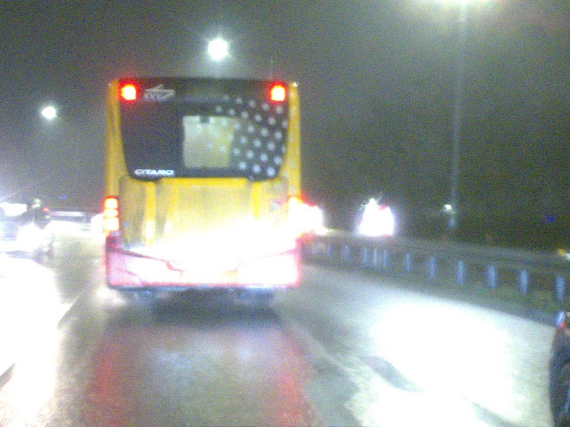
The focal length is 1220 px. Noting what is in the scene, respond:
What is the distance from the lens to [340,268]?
2592cm

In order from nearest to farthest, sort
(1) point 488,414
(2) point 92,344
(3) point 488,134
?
(1) point 488,414, (2) point 92,344, (3) point 488,134

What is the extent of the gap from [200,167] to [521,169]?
92.5ft

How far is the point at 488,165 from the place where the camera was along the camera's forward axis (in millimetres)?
42131

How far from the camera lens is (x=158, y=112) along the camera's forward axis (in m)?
14.9

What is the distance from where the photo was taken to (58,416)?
27.5ft

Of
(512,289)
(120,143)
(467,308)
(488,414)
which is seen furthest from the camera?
(512,289)

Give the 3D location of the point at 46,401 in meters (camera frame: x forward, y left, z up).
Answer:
(9.05, 1.77, -1.39)

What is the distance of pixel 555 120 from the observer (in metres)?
56.0

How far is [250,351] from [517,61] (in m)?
43.3

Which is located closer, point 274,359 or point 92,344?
point 92,344

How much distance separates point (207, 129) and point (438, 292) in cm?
670

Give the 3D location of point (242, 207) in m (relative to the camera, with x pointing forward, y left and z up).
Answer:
(14.99, 0.53, 0.07)

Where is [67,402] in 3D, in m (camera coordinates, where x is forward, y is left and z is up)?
(8.89, 1.58, -1.37)

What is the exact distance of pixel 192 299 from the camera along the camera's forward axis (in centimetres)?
1499

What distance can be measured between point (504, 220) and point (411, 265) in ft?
53.7

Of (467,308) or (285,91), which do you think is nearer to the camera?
(285,91)

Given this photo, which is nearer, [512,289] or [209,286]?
[209,286]

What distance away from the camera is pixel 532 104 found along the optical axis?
57.1 m

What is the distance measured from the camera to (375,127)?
52634 mm

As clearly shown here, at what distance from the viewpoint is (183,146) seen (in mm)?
14947

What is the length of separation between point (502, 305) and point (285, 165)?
4.40m

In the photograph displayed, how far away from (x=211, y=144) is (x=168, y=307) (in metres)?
2.06
